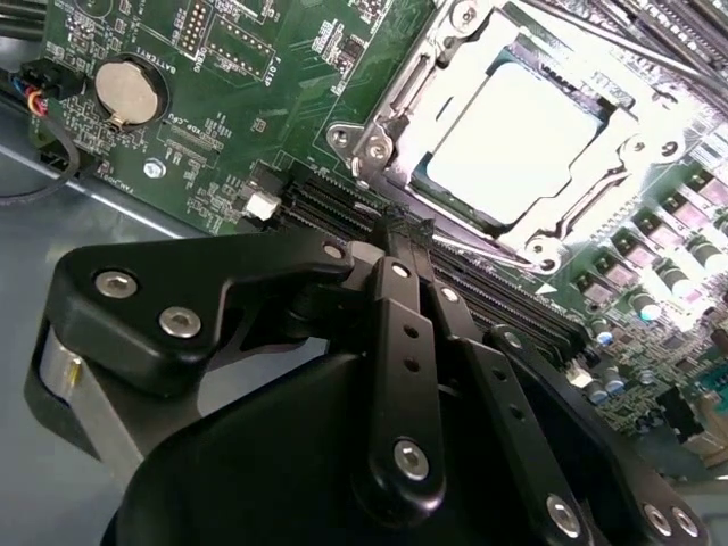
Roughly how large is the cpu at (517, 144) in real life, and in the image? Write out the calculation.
Physical span ≈ 4.4 cm
Endpoints: (472, 206), (558, 90)
Span in the image = √((558 − 472)² + (206 − 90)²) = 144 px
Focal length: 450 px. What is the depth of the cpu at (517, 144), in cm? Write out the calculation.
Depth = focal length × physical span ÷ span in the image = 450 × 4.4 ÷ 144 = 13.8 cm
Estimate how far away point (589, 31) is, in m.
0.128
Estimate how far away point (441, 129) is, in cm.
14.2
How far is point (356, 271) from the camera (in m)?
0.120
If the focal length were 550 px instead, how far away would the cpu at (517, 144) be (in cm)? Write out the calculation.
Depth = focal length × physical span ÷ span in the image = 550 × 4.4 ÷ 144 = 16.8 cm
